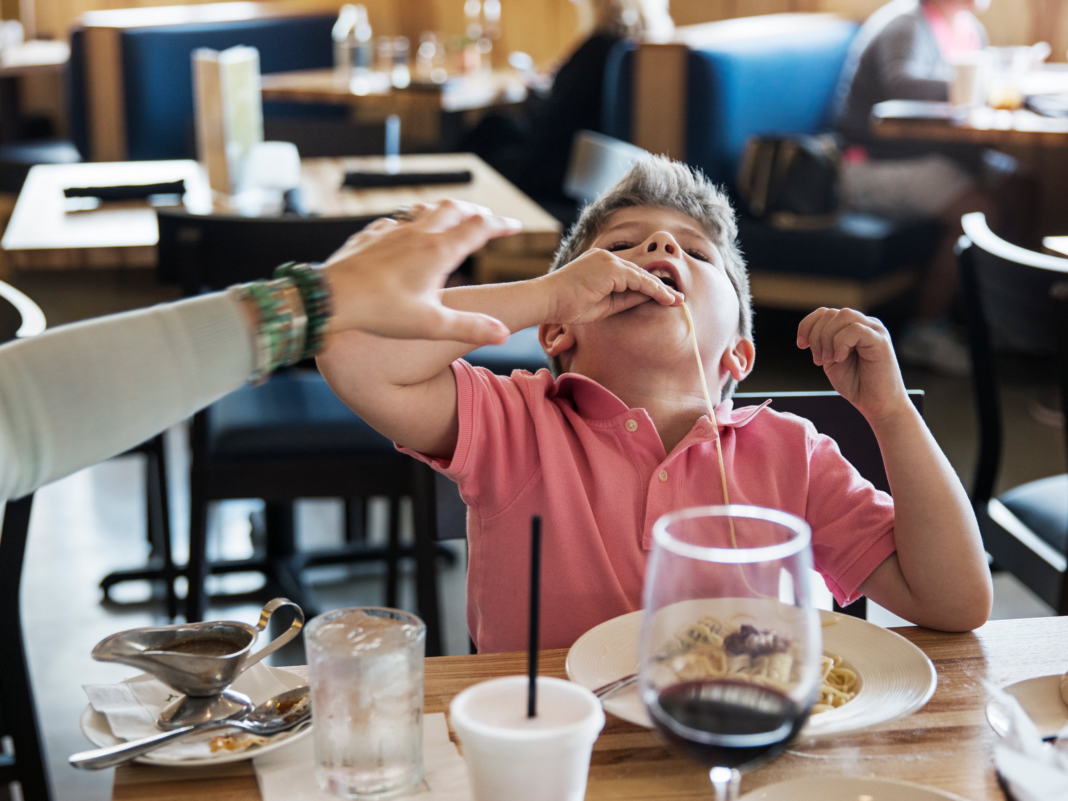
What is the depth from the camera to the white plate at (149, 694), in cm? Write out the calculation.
Edge pixels: (88, 705), (305, 686)
Real size parallel to the image plane ≈ 16.7 cm
Size in pixels = √((305 - 88)² + (705 - 686)²) = 218 px
Focal length ≈ 1260 px
Distance from the camera = focal length × real size / size in pixels = 1260 × 16.7 / 218 = 96.5 cm
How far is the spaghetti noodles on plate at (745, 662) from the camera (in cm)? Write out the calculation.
Edge pixels: (666, 643), (857, 692)
Real size parallel to the image plane ≈ 11.1 cm
Size in pixels = √((857 - 666)² + (692 - 643)²) = 197 px
Distance from the camera = focal length × real size / size in pixels = 1260 × 11.1 / 197 = 71.0 cm
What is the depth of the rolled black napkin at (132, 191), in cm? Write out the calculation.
Edge pixels: (64, 196), (185, 187)
Real size parallel to the image plane ≈ 30.5 cm
Size in pixels = √((185 - 64)² + (196 - 187)²) = 121 px
Distance from the camera = focal length × real size / size in pixels = 1260 × 30.5 / 121 = 317.6 cm
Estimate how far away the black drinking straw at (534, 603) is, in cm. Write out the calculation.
Edge pixels: (536, 514), (531, 718)
Real size parallel to the image plane ≈ 12.7 cm
Size in pixels = √((536 - 531)² + (718 - 514)²) = 204 px
Distance from the camera = focal length × real size / size in pixels = 1260 × 12.7 / 204 = 78.4 cm
